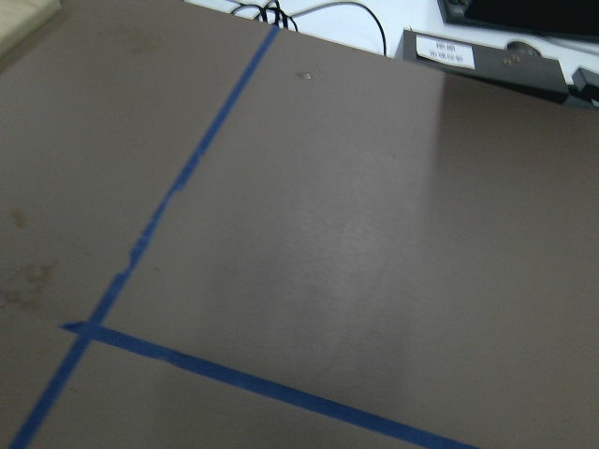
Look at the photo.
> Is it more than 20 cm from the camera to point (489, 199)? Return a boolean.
true
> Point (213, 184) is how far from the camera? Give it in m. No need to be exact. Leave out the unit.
0.38
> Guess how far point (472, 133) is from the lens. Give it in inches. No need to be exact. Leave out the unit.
18
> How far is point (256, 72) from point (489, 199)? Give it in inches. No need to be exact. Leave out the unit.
11
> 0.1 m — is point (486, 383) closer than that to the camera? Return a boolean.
false
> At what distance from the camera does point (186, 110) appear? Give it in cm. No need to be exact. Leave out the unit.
42
